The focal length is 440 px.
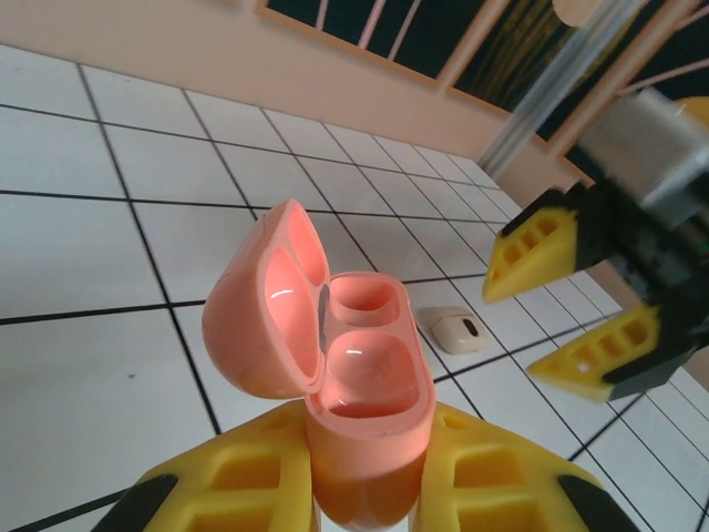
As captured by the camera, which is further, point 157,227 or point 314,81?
point 314,81

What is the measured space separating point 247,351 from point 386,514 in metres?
0.037

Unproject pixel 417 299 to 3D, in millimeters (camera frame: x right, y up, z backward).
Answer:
(61, -30, -415)

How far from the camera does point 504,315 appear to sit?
0.481 meters

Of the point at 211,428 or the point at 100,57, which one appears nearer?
the point at 211,428

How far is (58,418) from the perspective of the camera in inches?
7.71

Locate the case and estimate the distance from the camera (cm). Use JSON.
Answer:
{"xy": [339, 371], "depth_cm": 7.7}

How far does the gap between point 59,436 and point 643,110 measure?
0.886ft

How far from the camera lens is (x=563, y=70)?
31.23 inches

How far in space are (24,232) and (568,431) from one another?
17.23 inches

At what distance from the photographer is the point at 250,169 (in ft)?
1.420

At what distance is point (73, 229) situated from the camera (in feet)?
0.899

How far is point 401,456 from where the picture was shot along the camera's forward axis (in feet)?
0.215

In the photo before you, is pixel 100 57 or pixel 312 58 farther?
pixel 312 58

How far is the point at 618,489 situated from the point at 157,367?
376 mm

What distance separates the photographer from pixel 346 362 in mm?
79

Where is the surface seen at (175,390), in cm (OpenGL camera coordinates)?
(-9.4, -6.5, -23.3)

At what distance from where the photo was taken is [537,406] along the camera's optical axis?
1.280 ft
